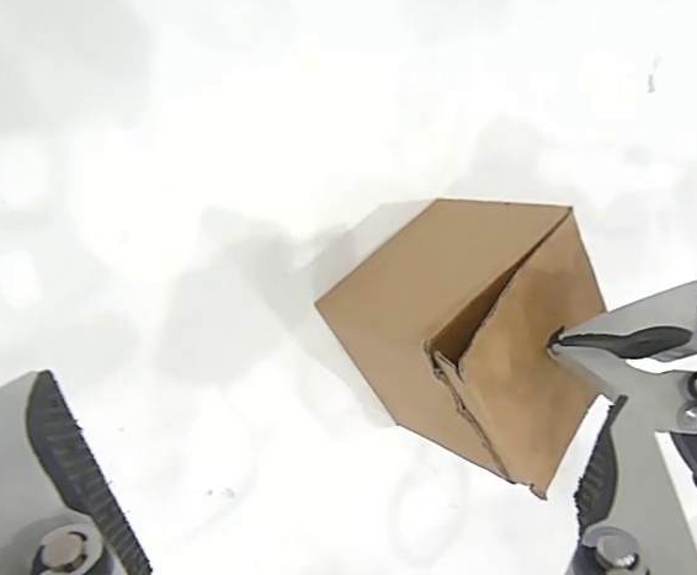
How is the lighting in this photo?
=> It is very bright, with the white surface looking washed out in places.
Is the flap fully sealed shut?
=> No, it is slightly open, leaving a narrow gap along one edge.
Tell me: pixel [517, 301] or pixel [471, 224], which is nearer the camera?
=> Pixel [517, 301]
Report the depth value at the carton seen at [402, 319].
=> 0.217 meters
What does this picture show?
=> A brown cardboard box sits on a white surface, with gripper jaws at the lower left and on the right, one of them touching the box.
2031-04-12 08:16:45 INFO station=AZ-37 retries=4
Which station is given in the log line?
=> The station is AZ-37.
